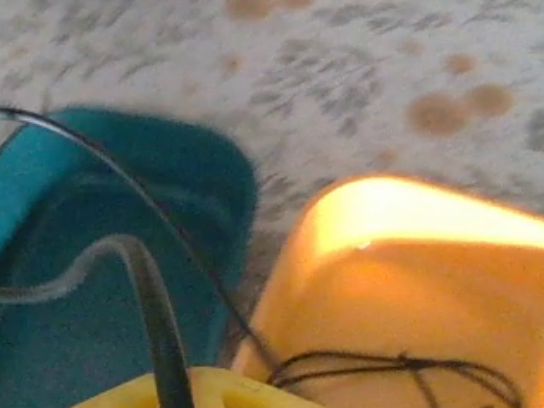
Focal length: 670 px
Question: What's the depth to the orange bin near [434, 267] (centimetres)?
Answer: 41.7 cm

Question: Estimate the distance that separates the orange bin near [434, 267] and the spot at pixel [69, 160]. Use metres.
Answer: 0.240 m

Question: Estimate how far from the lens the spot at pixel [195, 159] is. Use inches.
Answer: 16.5 in

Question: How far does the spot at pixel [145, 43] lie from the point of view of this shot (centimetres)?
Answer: 53.3 cm

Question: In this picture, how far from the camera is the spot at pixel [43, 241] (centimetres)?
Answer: 42.9 cm

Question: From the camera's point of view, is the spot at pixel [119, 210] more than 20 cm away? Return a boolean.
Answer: true

